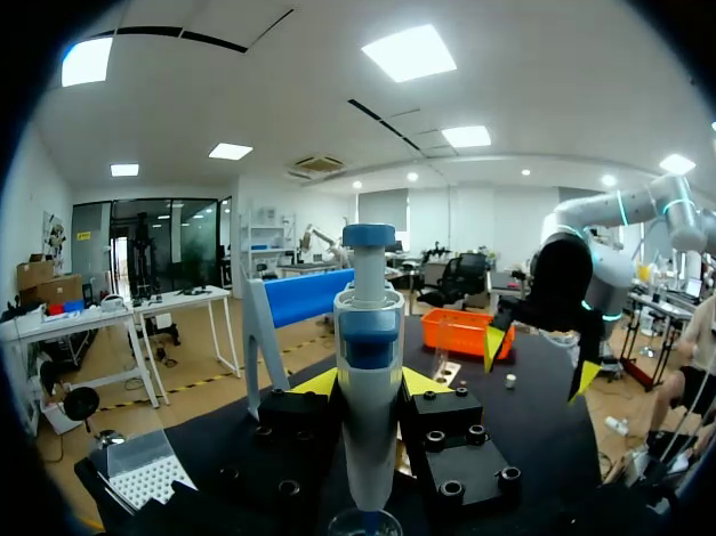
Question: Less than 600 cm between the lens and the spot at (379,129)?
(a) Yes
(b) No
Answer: a

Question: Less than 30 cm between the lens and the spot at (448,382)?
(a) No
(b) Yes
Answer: a

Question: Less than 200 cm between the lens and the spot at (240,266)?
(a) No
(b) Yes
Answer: a

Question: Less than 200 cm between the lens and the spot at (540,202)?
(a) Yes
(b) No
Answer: b

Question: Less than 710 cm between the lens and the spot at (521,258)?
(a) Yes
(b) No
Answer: a

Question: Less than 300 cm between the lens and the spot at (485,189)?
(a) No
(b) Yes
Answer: a

